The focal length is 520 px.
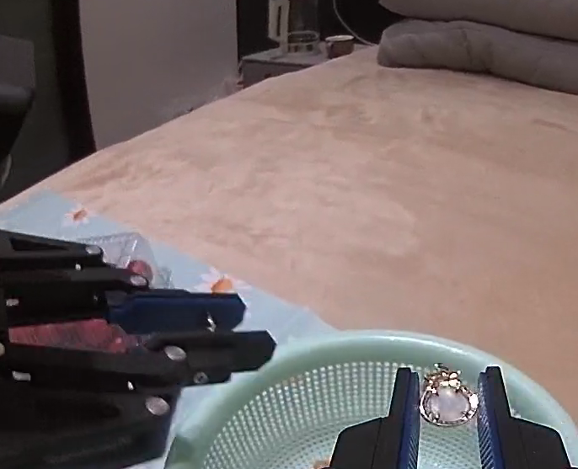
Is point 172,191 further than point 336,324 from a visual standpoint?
Yes

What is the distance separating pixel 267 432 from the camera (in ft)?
0.985

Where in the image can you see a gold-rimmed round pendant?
(445, 408)

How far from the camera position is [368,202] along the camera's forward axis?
61.8cm

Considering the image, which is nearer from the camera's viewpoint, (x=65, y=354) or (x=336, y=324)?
(x=65, y=354)

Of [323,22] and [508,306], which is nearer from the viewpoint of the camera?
[508,306]

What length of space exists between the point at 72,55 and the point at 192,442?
188.5cm

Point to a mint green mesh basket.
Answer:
[238, 421]

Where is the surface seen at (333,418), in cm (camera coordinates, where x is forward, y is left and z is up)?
(31.8, -2.5, -11.8)

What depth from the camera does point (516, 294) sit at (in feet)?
1.418

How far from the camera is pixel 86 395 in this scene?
5.61 inches

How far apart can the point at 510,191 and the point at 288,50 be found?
139.8 cm

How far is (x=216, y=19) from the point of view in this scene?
226.2 cm

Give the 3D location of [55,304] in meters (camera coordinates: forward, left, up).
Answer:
(0.186, 0.092, -0.025)

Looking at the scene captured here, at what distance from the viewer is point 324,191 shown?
2.149 ft

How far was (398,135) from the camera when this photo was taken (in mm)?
827

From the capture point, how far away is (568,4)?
1.042 metres

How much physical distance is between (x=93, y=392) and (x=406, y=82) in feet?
3.844

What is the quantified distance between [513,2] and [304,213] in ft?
3.003
